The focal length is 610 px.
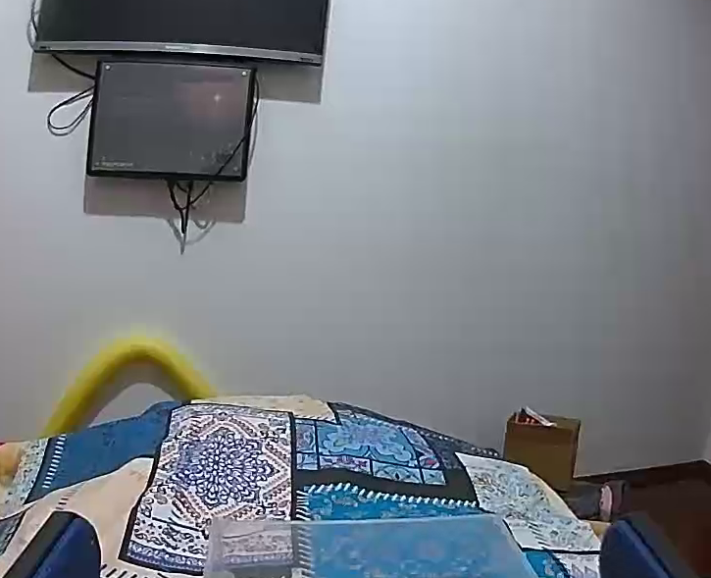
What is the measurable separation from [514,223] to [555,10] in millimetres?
693

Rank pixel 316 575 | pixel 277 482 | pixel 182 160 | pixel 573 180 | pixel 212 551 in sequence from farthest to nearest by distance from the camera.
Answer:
1. pixel 573 180
2. pixel 182 160
3. pixel 277 482
4. pixel 316 575
5. pixel 212 551

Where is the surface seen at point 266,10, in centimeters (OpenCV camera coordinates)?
(-21.8, -69.5, 137.7)

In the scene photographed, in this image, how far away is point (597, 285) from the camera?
1.83 metres

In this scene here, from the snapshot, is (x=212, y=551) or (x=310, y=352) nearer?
(x=212, y=551)

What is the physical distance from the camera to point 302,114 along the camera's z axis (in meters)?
1.51

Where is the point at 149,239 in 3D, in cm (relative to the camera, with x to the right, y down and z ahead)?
(-51.7, -13.0, 145.9)

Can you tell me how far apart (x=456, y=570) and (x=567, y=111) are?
5.049 ft

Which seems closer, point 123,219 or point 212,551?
point 212,551

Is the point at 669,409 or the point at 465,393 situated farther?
the point at 669,409

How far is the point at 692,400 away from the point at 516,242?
1.05 m

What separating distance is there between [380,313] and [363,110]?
550mm

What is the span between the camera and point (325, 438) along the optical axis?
75.2 centimetres

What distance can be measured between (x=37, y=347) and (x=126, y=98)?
2.203 feet

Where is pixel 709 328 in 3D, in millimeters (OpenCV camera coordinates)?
(1347, 122, 2014)

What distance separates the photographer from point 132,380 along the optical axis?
1474 mm

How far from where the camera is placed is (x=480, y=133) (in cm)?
164.5

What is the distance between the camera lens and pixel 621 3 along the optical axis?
5.620ft

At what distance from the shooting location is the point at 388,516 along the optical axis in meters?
0.61

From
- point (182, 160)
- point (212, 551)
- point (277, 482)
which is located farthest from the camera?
point (182, 160)

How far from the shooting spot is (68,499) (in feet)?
1.93

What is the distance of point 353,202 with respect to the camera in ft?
5.19

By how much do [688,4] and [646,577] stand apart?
92.28 inches
